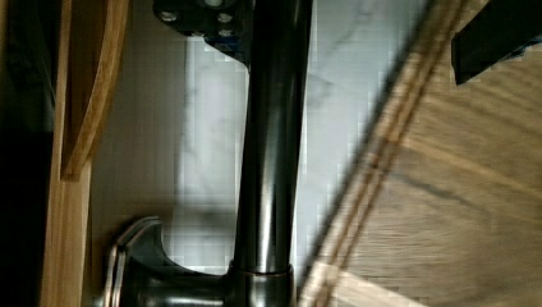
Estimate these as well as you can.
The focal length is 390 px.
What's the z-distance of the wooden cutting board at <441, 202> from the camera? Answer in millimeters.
209
